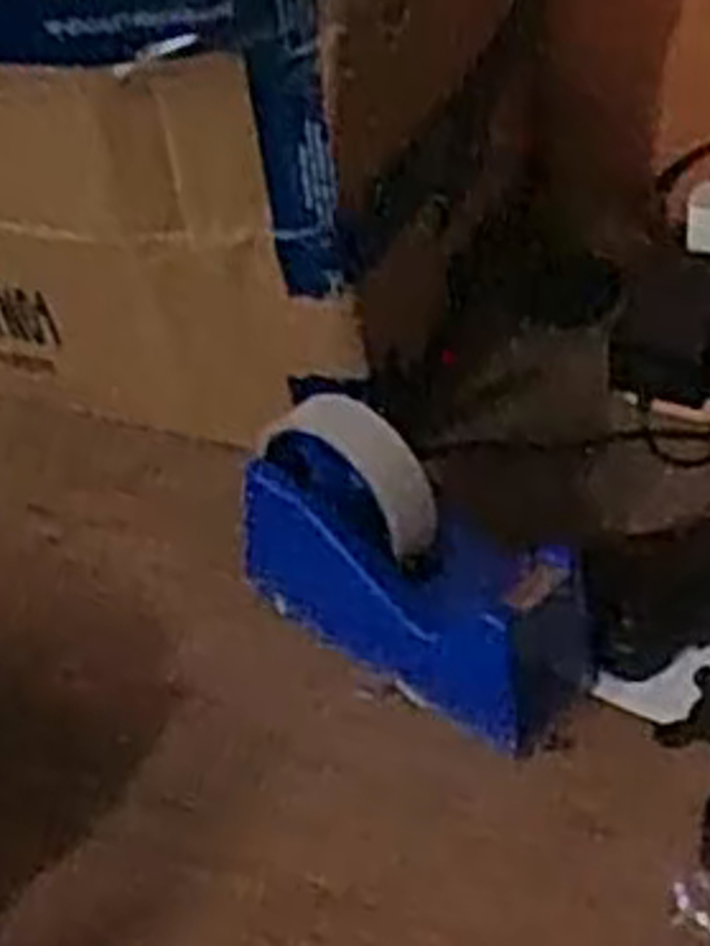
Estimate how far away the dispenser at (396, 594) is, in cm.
69.3
